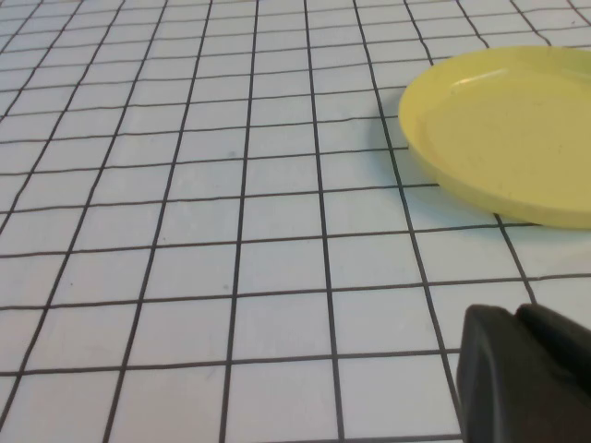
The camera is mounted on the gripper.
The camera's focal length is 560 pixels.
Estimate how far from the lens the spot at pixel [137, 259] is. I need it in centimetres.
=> ~31.2 cm.
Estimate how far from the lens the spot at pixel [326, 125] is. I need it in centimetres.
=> ~39.8 cm.
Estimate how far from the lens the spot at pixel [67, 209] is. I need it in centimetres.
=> ~34.8 cm.
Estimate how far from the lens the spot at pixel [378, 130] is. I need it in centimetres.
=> ~38.9 cm.
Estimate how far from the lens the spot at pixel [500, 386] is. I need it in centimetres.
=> ~8.1 cm.
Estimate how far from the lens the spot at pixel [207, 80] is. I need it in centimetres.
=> ~46.0 cm.
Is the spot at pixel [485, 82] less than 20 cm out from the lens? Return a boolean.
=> False
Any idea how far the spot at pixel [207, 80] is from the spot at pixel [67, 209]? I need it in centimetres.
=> ~17.2 cm.
